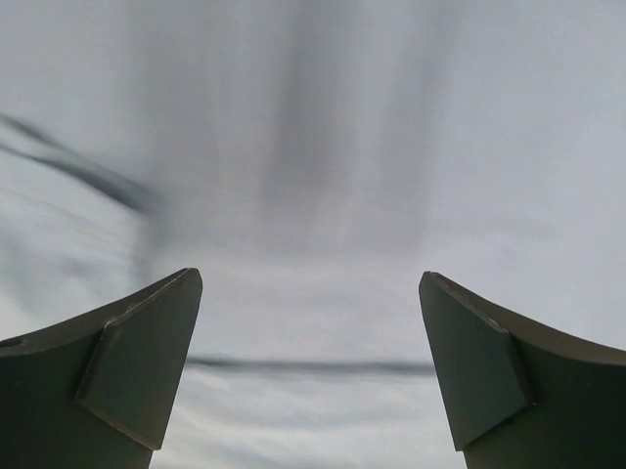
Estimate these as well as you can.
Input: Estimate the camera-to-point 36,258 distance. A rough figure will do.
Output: 19 centimeters from the camera.
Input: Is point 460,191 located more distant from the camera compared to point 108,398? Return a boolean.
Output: True
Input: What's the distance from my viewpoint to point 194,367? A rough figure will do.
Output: 23 centimeters from the camera.
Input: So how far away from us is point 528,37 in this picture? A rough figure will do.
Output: It's roughly 18 centimeters from the lens.
